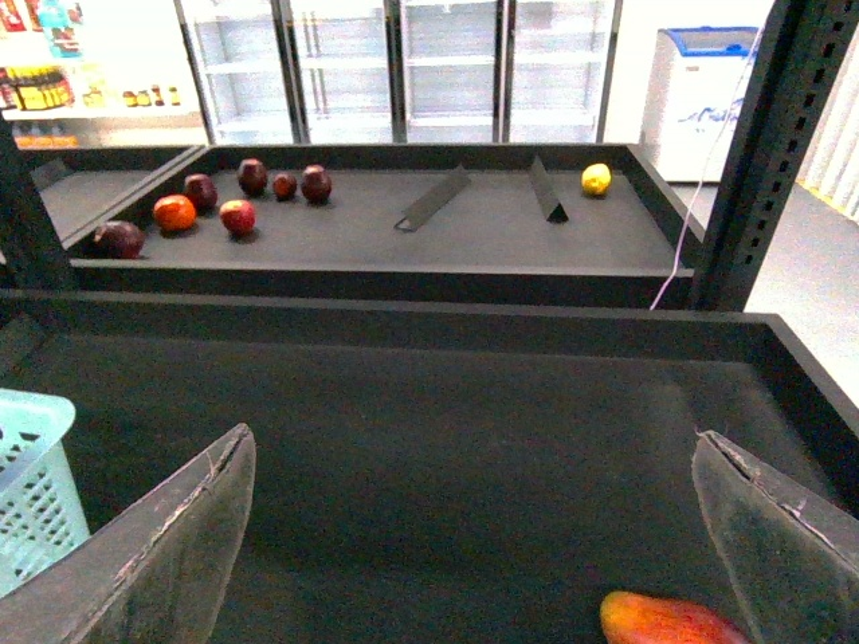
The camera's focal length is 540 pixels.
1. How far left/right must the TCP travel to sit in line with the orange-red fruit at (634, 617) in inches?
right 6.4 inches
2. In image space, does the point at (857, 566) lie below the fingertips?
yes
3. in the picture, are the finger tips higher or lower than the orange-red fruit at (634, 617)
higher
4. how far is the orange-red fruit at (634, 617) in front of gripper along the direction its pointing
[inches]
7.4 inches
